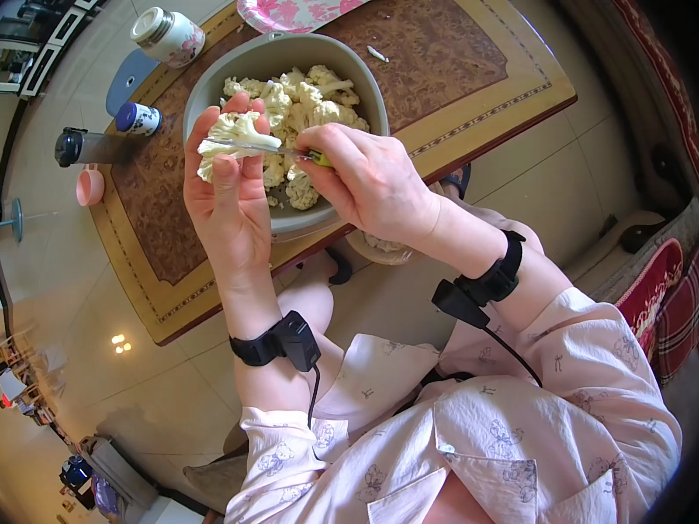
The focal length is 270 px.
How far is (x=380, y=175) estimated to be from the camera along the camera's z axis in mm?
174

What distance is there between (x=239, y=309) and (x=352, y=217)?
13.9 cm

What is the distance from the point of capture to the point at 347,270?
792 mm

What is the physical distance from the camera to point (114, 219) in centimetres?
43.0

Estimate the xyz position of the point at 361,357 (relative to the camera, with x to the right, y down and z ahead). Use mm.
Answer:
(21, 156, 419)

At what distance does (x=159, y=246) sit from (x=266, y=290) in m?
0.34

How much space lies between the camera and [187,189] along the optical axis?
186mm

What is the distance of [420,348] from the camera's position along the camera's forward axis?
43.6 cm

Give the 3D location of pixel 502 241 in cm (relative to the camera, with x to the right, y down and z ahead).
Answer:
(15.1, -1.9, 23.1)

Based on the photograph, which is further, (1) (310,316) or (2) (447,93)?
(1) (310,316)

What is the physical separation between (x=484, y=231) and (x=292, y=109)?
0.26 meters

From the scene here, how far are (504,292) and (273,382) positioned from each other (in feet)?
0.87

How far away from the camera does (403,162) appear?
0.19 metres

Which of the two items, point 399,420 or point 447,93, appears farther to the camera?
point 447,93

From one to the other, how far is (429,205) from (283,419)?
0.29 meters

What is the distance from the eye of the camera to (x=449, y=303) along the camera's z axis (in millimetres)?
260

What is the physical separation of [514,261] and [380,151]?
0.17 m

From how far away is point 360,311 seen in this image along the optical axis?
80.4 centimetres

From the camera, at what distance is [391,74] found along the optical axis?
338 millimetres

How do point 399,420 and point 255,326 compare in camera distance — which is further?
point 399,420

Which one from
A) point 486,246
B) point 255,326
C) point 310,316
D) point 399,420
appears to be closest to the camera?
point 486,246

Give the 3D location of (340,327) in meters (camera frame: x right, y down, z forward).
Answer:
(-0.027, 0.210, 0.851)

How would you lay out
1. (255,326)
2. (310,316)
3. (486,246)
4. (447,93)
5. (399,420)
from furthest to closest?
(310,316) > (447,93) > (399,420) > (255,326) > (486,246)
